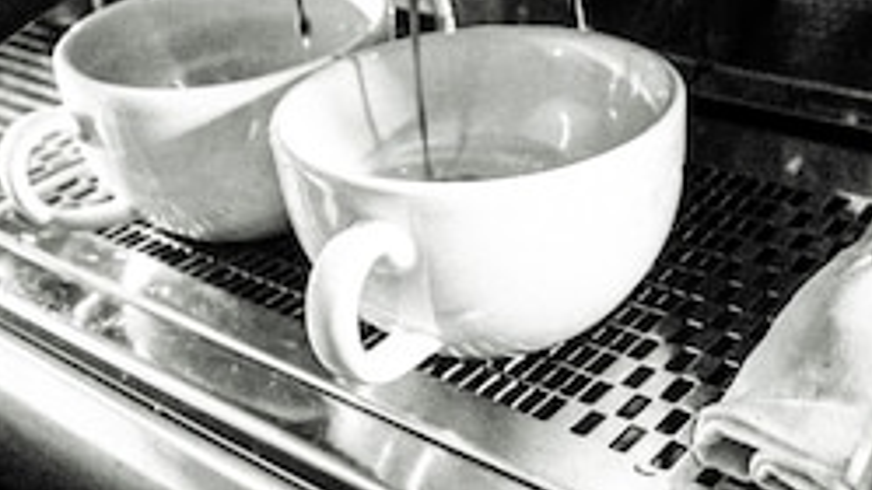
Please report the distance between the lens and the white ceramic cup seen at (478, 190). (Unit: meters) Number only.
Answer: 0.385
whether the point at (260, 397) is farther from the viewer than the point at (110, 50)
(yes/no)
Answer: No
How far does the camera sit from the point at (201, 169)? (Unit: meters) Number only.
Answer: 0.490
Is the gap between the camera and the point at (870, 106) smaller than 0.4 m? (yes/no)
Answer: No
